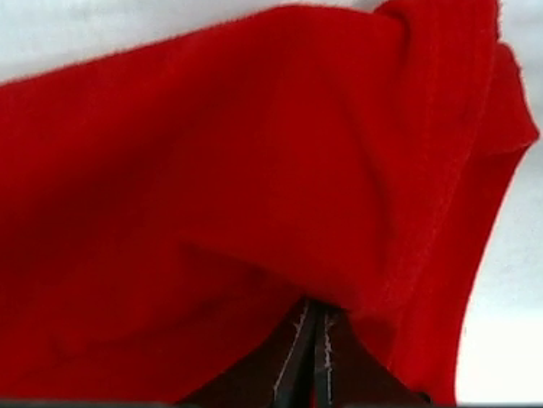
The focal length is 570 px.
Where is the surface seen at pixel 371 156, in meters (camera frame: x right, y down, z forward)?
(0.023, -0.011, 0.128)

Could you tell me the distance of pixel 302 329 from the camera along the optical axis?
0.115 m

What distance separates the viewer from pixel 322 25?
12.0cm

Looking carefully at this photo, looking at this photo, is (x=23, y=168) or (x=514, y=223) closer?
(x=23, y=168)

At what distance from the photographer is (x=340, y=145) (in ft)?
0.423

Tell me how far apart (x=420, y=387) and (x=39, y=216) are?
109 millimetres

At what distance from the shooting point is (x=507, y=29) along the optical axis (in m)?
0.129

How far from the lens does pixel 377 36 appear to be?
0.398 feet

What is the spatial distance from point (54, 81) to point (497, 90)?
0.097 m

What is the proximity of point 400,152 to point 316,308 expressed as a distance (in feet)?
0.134

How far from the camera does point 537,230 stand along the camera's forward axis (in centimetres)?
14.7

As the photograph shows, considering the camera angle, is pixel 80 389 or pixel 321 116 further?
pixel 80 389

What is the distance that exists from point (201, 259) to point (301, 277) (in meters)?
0.024

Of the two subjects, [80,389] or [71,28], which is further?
[80,389]

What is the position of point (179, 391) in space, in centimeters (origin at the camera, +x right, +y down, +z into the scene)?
(-2.4, 4.9, 15.0)

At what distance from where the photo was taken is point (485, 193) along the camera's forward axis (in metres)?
0.139

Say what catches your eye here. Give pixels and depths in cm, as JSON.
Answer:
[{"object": "red cloth", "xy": [169, 181], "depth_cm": 13.3}]

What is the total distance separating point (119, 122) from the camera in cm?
12.4
